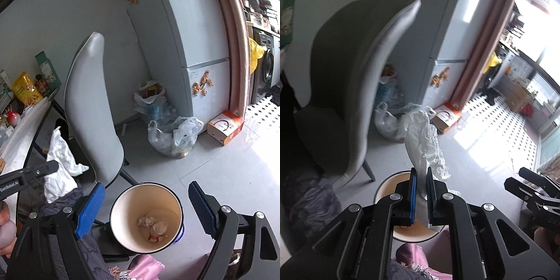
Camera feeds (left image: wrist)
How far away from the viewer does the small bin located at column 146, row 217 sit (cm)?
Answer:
52.4 centimetres.
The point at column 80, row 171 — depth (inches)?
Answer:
7.2 inches.
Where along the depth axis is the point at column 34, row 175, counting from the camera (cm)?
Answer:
12.8 centimetres.
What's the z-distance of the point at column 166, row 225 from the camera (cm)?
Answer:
47.3 centimetres.
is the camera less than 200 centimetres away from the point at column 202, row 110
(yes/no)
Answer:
Yes.
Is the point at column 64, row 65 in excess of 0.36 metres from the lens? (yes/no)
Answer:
Yes.
